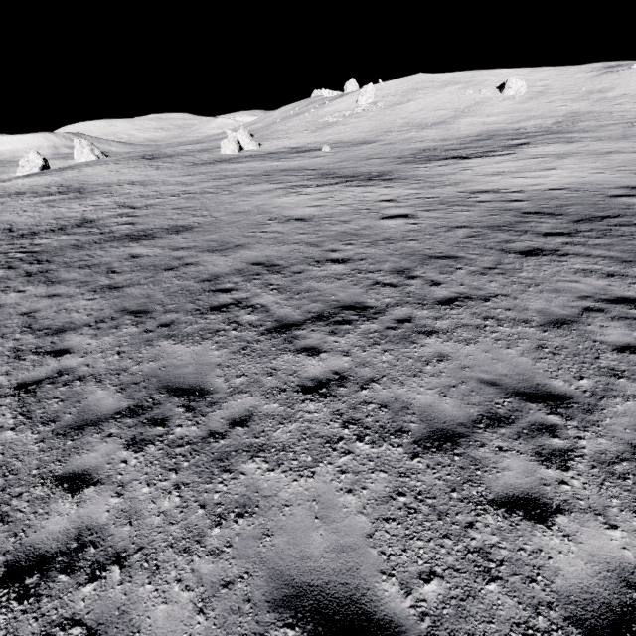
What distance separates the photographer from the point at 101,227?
706 inches

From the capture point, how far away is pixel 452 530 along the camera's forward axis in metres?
3.50

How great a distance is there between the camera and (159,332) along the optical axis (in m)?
7.66

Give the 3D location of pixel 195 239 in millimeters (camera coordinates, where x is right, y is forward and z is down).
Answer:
(-5463, 14156, -3473)

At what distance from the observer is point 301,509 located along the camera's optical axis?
3836 mm

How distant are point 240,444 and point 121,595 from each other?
195cm

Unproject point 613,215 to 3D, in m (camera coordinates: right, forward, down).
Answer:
(11.05, 11.89, -3.85)

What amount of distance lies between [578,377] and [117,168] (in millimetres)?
51544

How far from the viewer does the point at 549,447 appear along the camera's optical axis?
166 inches

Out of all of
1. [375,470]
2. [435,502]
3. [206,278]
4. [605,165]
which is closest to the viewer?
[435,502]

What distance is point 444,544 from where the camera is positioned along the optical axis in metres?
3.39

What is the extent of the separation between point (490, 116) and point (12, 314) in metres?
54.0

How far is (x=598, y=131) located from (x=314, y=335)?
3827 cm

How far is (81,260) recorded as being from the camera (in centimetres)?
1304

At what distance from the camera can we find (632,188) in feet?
48.1

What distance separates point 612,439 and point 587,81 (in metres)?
68.1

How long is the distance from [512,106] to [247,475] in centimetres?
5917

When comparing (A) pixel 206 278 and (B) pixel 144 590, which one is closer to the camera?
(B) pixel 144 590

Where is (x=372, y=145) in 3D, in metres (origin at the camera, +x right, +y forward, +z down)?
(6.59, 38.69, -20.98)

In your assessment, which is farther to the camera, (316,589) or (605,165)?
(605,165)

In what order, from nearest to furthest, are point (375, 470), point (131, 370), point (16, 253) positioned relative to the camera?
1. point (375, 470)
2. point (131, 370)
3. point (16, 253)

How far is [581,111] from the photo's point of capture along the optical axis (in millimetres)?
38344

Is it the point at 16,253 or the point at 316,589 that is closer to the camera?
the point at 316,589
